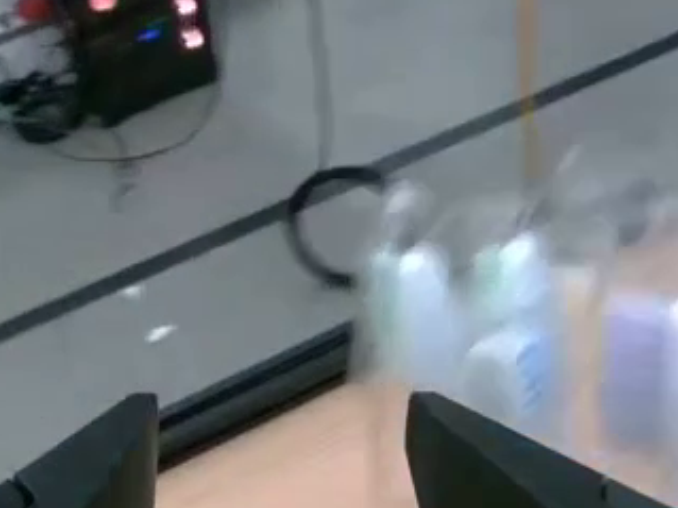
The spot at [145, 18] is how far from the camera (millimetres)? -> That's 2183 mm.
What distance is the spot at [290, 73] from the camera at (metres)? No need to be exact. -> Approximately 2.39 m.
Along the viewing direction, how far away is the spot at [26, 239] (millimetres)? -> Somewhere near 1834 mm.
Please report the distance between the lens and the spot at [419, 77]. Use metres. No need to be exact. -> It's about 2.28 m away.
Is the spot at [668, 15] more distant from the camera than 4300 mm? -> no
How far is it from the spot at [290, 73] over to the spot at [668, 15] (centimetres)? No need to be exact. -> I'd say 119 cm.
